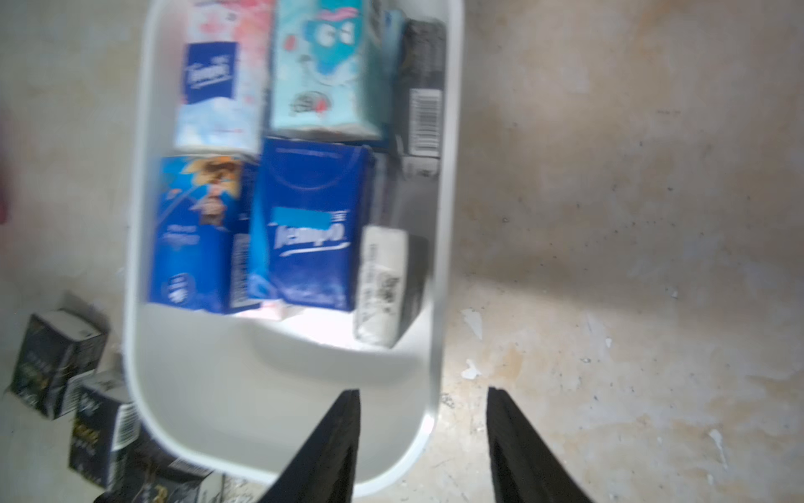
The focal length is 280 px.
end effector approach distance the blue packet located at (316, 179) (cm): 7
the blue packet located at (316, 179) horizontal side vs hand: left
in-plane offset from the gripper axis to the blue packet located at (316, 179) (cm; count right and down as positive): [-4, -6]
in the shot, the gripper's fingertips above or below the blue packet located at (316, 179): below
